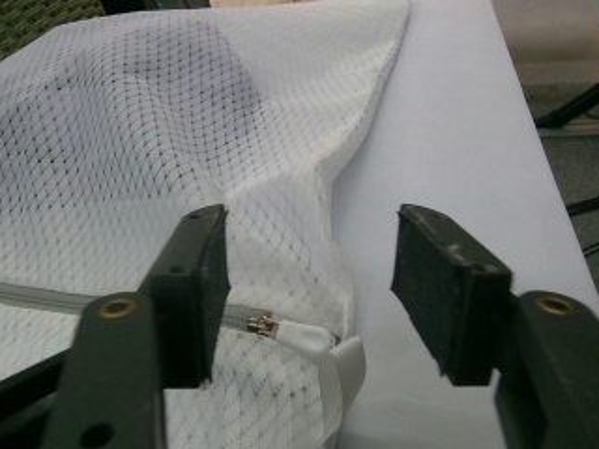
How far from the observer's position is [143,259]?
19.3 cm

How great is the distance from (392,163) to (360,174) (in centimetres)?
1.9

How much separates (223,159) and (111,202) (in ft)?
0.21

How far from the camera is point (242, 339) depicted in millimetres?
142

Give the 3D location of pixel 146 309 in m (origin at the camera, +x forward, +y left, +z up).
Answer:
(0.067, 0.025, -0.014)

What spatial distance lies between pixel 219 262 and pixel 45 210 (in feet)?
0.58

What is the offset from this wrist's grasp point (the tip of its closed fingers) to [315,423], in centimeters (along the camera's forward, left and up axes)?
(1.4, 0.1, -5.6)

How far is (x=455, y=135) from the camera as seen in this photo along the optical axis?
237 mm

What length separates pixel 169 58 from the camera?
24.4 cm

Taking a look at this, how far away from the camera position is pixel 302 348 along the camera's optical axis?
13.5 centimetres

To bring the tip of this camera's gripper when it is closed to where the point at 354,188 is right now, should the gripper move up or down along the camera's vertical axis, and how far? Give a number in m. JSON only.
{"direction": "up", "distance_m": 0.026}

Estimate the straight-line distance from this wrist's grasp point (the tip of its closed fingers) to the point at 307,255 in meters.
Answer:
0.05

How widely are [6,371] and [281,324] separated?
123 mm

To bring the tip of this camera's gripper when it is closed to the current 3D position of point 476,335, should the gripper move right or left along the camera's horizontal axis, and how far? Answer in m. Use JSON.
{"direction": "right", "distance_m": 0.027}

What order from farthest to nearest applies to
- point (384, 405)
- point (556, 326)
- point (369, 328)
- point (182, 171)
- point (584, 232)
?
point (584, 232) > point (182, 171) > point (369, 328) > point (384, 405) > point (556, 326)

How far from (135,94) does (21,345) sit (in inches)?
5.46

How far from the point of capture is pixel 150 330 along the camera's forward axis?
62 mm

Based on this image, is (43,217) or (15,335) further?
(43,217)

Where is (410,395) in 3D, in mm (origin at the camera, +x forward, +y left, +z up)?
(140, -38, -59)

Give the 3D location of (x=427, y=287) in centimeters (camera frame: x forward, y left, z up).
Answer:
(8.9, -2.8, -1.4)

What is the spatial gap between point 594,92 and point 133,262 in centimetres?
135.4

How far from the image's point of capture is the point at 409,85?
0.932 feet

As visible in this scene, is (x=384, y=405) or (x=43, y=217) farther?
(x=43, y=217)

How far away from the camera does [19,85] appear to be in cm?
23.5

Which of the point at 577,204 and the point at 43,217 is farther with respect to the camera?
the point at 577,204

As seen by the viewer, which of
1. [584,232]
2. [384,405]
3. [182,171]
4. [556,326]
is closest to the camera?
[556,326]

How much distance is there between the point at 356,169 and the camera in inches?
9.09
